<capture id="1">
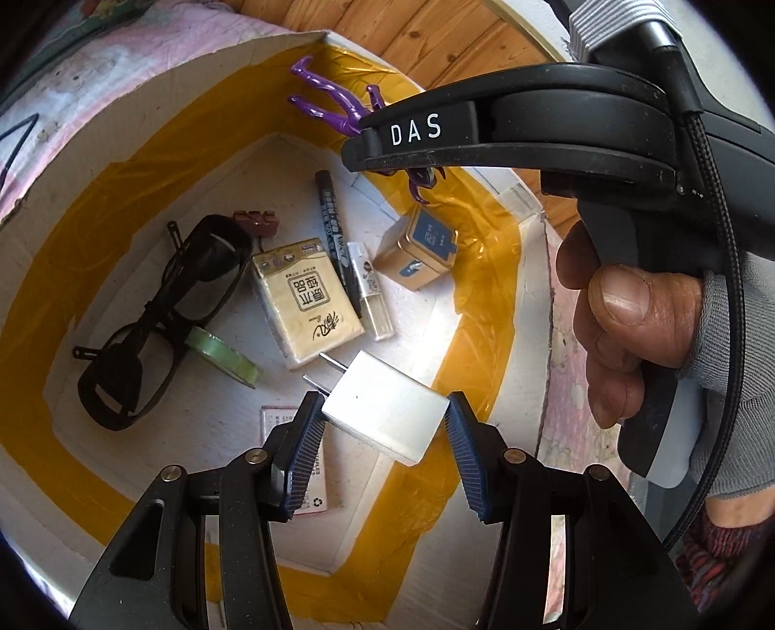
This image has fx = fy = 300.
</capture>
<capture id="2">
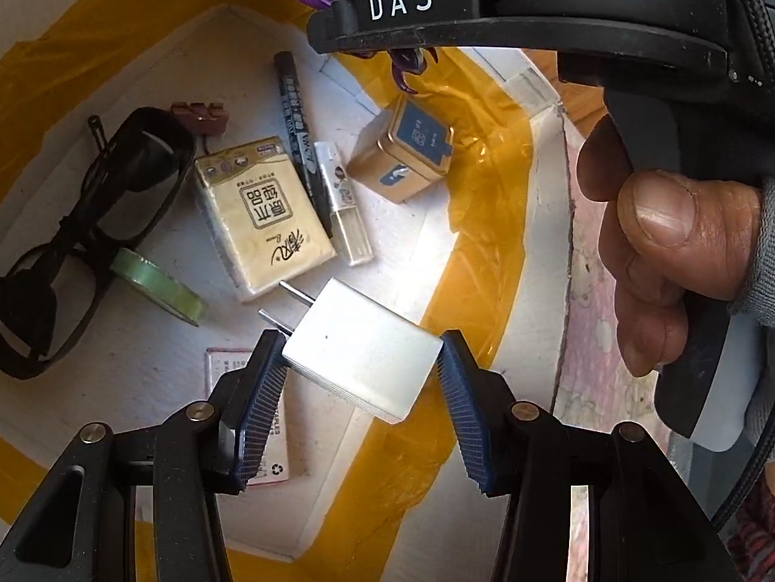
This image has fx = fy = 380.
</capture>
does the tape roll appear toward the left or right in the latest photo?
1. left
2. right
1. left
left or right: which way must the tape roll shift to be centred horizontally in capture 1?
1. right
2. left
1. right
